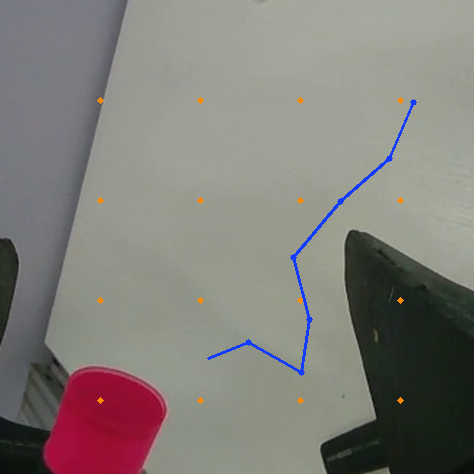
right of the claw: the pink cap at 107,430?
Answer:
No.
